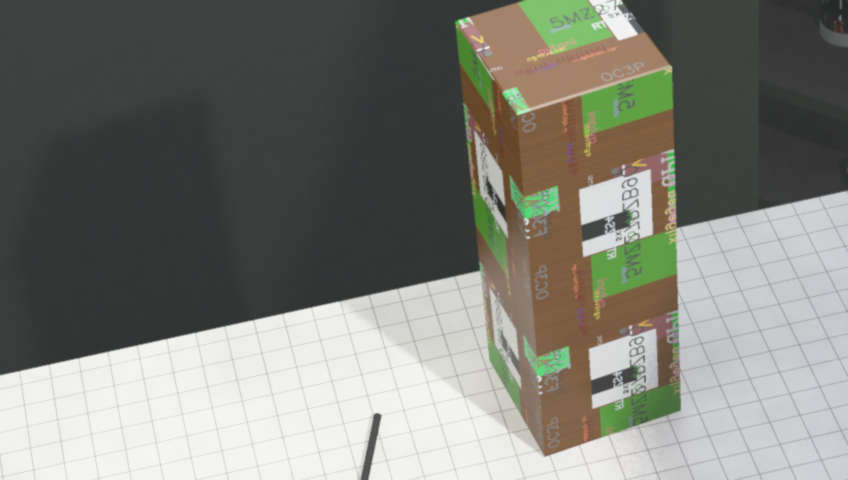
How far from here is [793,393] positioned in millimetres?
1141

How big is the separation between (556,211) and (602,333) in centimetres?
8.1

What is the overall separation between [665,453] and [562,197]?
157mm

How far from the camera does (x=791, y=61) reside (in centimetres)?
227.7

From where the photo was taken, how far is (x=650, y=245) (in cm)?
106.3

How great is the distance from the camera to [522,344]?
3.608 ft

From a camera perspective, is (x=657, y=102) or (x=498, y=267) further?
(x=498, y=267)

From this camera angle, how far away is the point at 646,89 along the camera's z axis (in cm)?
100.6

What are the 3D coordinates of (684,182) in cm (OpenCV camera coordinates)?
(17.5, -3.9, 165.9)

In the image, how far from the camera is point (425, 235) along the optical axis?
1.639 meters

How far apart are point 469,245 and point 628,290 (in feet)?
1.906

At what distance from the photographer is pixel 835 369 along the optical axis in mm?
1150

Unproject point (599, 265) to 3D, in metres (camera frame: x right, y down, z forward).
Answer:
(0.075, 0.011, 1.060)

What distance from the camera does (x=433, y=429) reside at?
3.756 ft

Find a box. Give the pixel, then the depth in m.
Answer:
(574, 214), 1.036 m

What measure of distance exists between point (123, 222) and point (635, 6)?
1.157 ft

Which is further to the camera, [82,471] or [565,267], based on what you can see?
[82,471]
